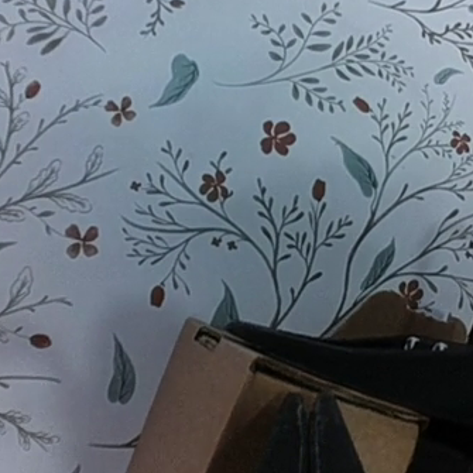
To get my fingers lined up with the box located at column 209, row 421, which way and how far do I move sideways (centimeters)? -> 2.4 centimeters to the left.
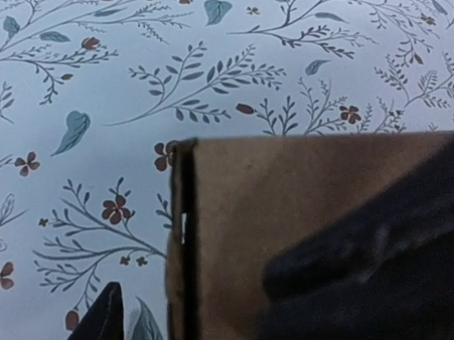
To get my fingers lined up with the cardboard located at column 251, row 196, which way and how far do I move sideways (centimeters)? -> 1.1 centimeters to the right.
